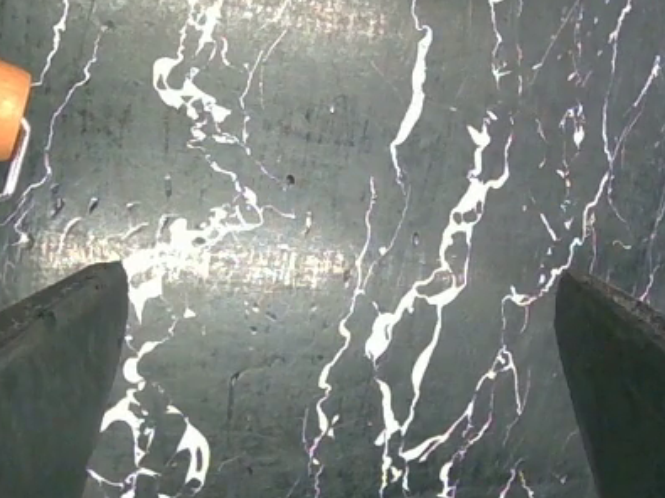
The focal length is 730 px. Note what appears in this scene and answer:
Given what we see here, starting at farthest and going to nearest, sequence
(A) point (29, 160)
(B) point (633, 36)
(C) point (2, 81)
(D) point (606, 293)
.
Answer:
(B) point (633, 36)
(A) point (29, 160)
(C) point (2, 81)
(D) point (606, 293)

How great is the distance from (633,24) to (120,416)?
281mm

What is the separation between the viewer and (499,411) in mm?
358

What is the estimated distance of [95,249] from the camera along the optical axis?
0.826 feet

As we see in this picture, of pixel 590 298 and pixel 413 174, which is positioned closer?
pixel 590 298

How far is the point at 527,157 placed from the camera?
12.75 inches

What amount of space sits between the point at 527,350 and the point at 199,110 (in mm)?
200

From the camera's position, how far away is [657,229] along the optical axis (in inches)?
14.72

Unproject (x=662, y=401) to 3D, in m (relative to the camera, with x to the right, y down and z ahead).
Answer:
(0.046, 0.021, 0.101)

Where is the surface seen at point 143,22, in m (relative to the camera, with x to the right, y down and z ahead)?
(-0.062, -0.075, 0.237)

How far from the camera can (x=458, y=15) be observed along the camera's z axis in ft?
0.945

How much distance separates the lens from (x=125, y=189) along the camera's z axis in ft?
0.821

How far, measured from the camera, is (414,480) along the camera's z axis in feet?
1.135

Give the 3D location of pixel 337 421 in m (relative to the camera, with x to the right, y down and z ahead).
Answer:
(0.002, 0.073, 0.317)

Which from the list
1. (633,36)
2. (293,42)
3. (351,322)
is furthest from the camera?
(633,36)

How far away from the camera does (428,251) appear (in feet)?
1.030

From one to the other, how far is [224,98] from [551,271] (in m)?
0.182

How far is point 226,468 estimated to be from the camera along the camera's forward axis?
29.9 cm

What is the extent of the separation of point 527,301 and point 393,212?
9.2 cm

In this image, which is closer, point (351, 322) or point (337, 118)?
point (337, 118)

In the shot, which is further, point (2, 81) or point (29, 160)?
point (29, 160)

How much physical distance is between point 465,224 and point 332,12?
0.363 feet

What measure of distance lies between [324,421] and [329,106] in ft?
0.435
